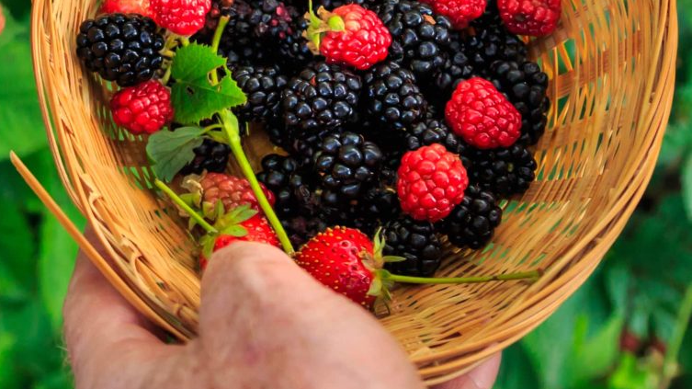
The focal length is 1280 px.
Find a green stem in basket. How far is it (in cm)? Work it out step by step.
Location: (250, 177)
Opposite edges: (221, 112), (289, 254)
Span in the image = sqrt((289 - 221)^2 + (254 - 112)^2) = 157 px
True span ≈ 3.7 cm
Distance = focal length * true span / span in the image = 1280 * 3.7 / 157 = 30.2 cm
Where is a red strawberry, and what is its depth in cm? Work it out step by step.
Location: (349, 36)
Opposite edges: (310, 28), (389, 44)
Span in the image = sqrt((389 - 310)^2 + (44 - 28)^2) = 81 px
True span ≈ 2.1 cm
Distance = focal length * true span / span in the image = 1280 * 2.1 / 81 = 33.2 cm
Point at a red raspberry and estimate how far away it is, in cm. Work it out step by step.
Location: (430, 183)
Opposite edges: (419, 221), (443, 145)
Span in the image = sqrt((443 - 419)^2 + (221 - 145)^2) = 80 px
True span ≈ 1.9 cm
Distance = focal length * true span / span in the image = 1280 * 1.9 / 80 = 30.4 cm
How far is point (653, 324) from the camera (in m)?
0.447
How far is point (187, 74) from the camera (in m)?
0.315
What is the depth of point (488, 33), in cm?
34.2
